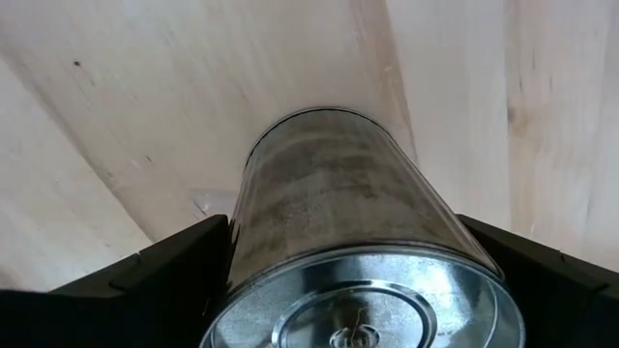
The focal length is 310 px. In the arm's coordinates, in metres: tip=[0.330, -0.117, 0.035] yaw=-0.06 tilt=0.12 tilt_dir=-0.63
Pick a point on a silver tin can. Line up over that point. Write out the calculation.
Silver tin can: at (364, 272)
Going straight down, the gripper lands at: (341, 231)
Error right in the picture ~ -0.003 m
Error up in the picture ~ 0.018 m, ignoring height (the point only appears below the landing spot because of the viewpoint)
Picture right, in the arm's axes = (cos(yaw), sin(yaw)) = (cos(-0.06), sin(-0.06)) = (0.998, -0.060)
Picture up, in the arm's axes = (-sin(yaw), cos(yaw)) = (0.060, 0.998)
Move = error right * picture right + error up * picture up = -0.003 * (0.998, -0.060) + 0.018 * (0.060, 0.998) = (-0.002, 0.018) m
Target = tip + move = (0.330, -0.117) + (-0.002, 0.018) = (0.328, -0.099) m
Distance to move = sqrt((-0.002)**2 + 0.018**2) = 0.018 m
Lined up before the move (within 0.02 m)? 0.018 < 0.02, so yes
